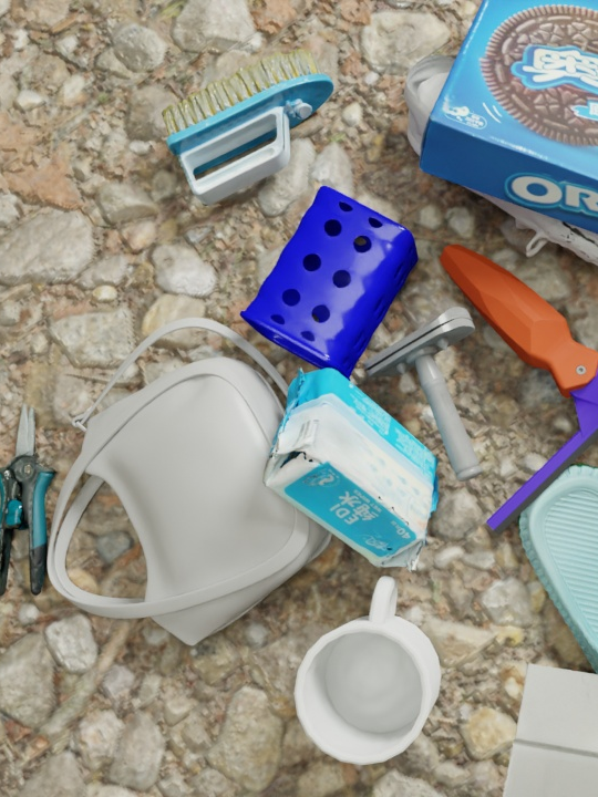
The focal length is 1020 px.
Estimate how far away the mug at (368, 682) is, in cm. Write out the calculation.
Opposite edges: (424, 633), (314, 744)
Actual span ≈ 11.0 cm
Span in pixels = √((424 − 314)² + (744 − 633)²) = 156 px
Depth = focal length × actual span ÷ span in pixels = 1020 × 11.0 ÷ 156 = 71.9 cm
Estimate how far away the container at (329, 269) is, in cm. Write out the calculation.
Opposite edges: (374, 211), (290, 353)
Actual span ≈ 12.3 cm
Span in pixels = √((374 − 290)² + (353 − 211)²) = 165 px
Depth = focal length × actual span ÷ span in pixels = 1020 × 12.3 ÷ 165 = 76.0 cm
